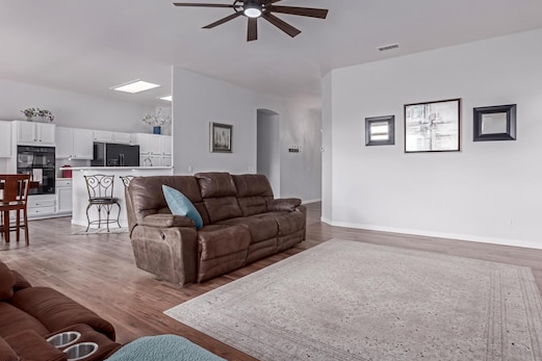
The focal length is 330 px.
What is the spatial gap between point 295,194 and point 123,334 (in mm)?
7590

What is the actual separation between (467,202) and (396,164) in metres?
1.18

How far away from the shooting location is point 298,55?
537cm

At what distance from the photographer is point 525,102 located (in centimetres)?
439

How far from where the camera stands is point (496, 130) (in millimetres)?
4599

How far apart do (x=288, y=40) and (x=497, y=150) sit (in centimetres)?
339

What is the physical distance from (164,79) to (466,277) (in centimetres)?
618

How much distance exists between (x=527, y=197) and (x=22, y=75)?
905 centimetres

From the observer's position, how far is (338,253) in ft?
13.6

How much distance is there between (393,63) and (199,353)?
573 centimetres

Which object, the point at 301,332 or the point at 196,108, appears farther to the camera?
the point at 196,108

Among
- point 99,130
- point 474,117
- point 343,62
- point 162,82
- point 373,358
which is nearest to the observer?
point 373,358

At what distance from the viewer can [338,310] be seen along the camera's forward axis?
2541mm

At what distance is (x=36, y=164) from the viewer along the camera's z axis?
7.07 metres

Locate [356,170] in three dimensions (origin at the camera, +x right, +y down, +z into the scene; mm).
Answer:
(1550, -195, 5931)

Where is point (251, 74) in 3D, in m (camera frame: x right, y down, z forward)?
(-0.39, -2.13, 6.51)

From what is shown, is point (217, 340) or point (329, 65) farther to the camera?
point (329, 65)

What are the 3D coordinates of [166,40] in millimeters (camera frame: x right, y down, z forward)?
(-1509, -2043, 4712)

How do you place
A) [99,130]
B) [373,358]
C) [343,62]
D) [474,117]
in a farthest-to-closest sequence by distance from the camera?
[99,130], [343,62], [474,117], [373,358]

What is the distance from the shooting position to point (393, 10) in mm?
3758

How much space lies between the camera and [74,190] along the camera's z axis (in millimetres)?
6557

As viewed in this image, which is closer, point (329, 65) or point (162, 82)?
point (329, 65)

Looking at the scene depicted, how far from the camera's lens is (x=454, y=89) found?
4897mm
